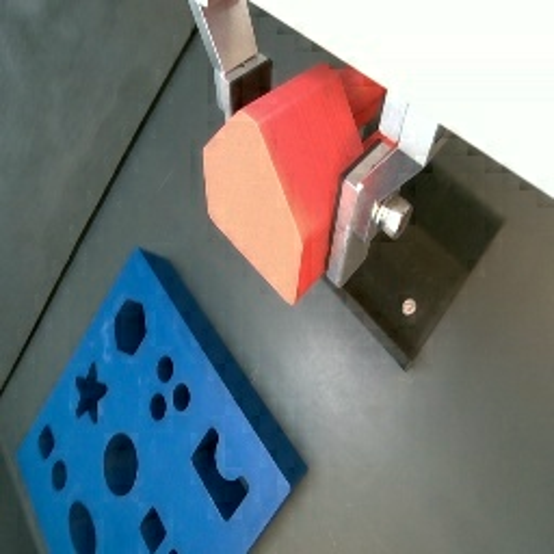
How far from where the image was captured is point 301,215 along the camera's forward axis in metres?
0.117

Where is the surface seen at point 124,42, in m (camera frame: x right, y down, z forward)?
(-0.171, -0.208, 0.393)

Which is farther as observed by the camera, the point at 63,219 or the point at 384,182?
the point at 63,219

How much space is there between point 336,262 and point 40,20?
419 millimetres

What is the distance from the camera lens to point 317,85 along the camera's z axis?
0.416ft

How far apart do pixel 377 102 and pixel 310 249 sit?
71 mm

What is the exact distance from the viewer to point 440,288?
27.3cm

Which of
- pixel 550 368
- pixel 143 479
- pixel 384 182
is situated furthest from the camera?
pixel 143 479

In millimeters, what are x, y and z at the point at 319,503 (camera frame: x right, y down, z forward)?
(43, 147, 294)

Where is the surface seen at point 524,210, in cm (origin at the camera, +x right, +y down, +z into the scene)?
(20.0, -4.0, 26.4)

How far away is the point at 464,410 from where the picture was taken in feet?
0.861

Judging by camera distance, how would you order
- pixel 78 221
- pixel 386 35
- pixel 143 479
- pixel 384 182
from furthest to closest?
pixel 78 221 > pixel 143 479 > pixel 384 182 > pixel 386 35

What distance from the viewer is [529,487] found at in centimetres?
24.2

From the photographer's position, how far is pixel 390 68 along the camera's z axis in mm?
75

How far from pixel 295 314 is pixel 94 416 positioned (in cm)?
22.0

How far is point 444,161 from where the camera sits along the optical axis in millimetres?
290

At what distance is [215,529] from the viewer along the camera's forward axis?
275 mm

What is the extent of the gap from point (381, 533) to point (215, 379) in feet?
0.545

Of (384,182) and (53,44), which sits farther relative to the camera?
(53,44)

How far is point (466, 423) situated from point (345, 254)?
20.6cm

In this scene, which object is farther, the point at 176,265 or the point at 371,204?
the point at 176,265

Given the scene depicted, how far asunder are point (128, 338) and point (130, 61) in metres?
0.246

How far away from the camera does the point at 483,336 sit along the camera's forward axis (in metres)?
0.264
